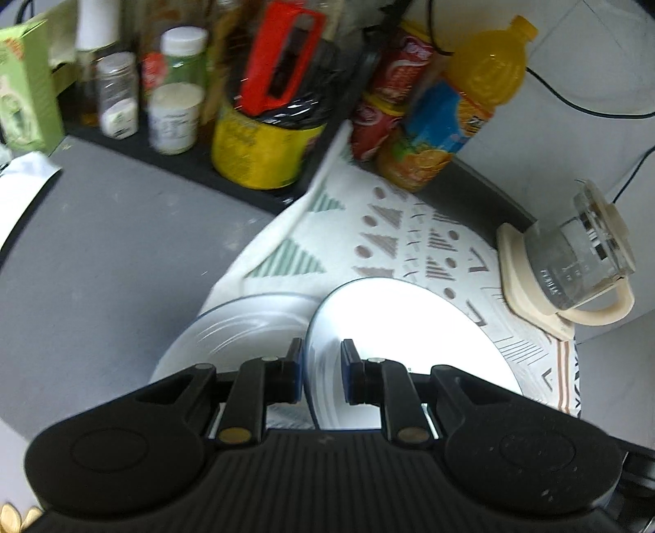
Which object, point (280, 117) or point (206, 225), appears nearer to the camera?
point (280, 117)

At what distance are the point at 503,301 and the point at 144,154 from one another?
0.485 meters

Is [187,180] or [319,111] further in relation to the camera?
[187,180]

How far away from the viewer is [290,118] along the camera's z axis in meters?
0.215

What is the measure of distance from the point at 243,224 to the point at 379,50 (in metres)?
0.195

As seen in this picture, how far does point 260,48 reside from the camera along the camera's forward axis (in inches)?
6.29

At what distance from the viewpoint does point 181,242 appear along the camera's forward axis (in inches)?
9.90

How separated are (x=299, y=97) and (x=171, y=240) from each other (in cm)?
16.4

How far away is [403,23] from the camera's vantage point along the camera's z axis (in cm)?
23.1

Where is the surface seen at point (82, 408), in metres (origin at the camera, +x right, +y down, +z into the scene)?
(-0.187, 0.105, 0.162)

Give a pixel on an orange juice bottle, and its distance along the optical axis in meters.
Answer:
[462,107], 0.263 meters

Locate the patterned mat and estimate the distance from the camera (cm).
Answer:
(409, 229), 36.2 cm

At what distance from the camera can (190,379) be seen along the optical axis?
87 mm

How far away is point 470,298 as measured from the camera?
35.2cm

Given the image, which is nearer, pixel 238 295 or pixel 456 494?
pixel 456 494

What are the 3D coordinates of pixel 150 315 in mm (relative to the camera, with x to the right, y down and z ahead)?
(-141, 34, 216)

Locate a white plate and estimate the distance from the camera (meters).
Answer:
[409,328], 0.196 meters

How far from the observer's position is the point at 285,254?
282 millimetres

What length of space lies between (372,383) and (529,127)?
0.432 metres

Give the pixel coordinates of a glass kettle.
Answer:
[581, 262]

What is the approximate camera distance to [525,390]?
1.078ft
